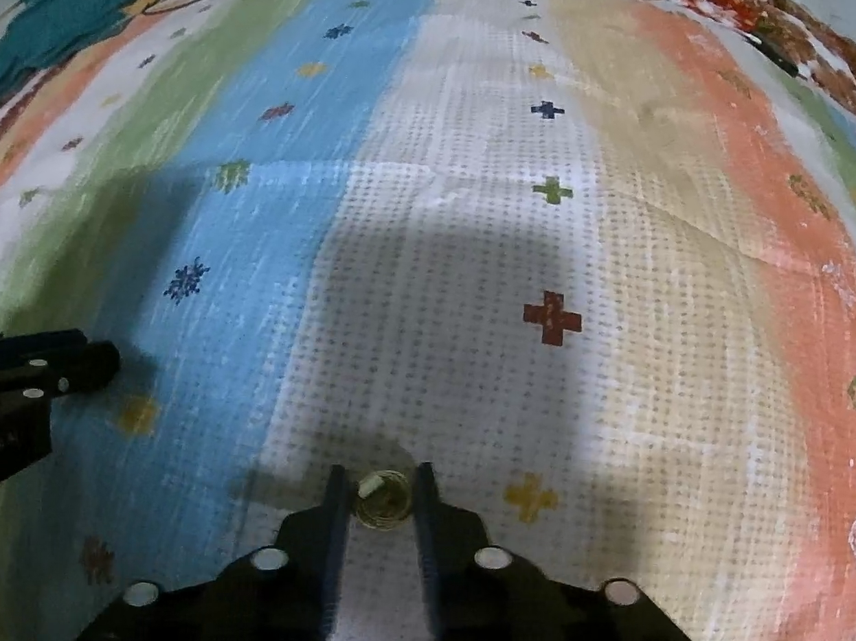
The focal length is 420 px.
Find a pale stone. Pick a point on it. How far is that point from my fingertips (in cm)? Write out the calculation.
Where the fingertips would meet: pixel (391, 496), depth: about 12.9 cm
Pale stone: pixel (383, 499), depth: about 11.9 cm
Forward = object depth - fingertip depth = 11.9 - 12.9 = -1.0 cm
Right of the fingertips: about -0.2 cm
Down from the fingertips: about -0.2 cm
Total distance = sqrt(forward^2 + right^2 + down^2) = sqrt((-1.0)^2 + (-0.2)^2 + (-0.2)^2) = 1.0 cm
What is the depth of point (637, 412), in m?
0.12
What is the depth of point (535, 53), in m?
0.20
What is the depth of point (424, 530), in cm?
9.1
